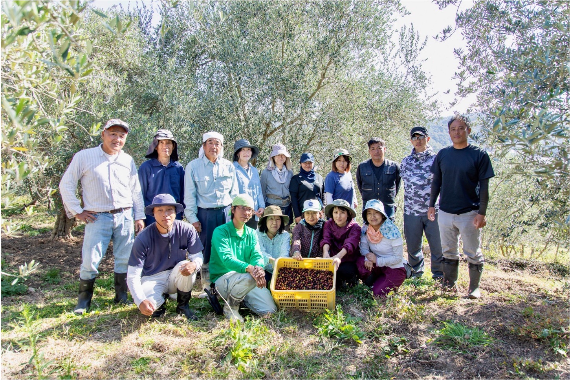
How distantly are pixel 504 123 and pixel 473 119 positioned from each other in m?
2.10

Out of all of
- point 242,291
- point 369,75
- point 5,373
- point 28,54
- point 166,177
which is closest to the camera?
point 28,54

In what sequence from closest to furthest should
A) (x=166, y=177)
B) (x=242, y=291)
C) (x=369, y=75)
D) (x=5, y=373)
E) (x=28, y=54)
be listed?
(x=28, y=54)
(x=5, y=373)
(x=242, y=291)
(x=166, y=177)
(x=369, y=75)

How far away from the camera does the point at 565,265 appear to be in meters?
6.37

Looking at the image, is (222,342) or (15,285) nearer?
(222,342)

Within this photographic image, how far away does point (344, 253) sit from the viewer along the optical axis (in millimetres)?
4668

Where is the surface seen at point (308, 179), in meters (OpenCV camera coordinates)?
(0.37, -0.16, 5.62)

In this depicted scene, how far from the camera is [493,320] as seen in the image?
3.80 m

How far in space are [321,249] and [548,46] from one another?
3.39 m

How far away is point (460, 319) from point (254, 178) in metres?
3.31

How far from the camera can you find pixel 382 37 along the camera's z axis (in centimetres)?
739

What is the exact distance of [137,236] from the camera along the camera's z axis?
4039 mm

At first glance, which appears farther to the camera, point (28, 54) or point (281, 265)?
point (281, 265)

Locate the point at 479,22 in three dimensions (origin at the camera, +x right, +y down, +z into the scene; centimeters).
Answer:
(237, -205, 435)

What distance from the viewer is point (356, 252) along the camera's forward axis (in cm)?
495

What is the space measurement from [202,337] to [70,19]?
117 inches

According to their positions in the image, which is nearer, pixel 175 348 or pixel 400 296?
pixel 175 348

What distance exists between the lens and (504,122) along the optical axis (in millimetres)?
3057

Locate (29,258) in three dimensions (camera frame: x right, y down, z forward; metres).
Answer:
(-4.74, 1.27, 6.60)

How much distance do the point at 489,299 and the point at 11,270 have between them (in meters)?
7.13

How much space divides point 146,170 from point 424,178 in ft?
12.9

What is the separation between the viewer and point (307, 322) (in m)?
4.03

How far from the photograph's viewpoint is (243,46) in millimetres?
6449
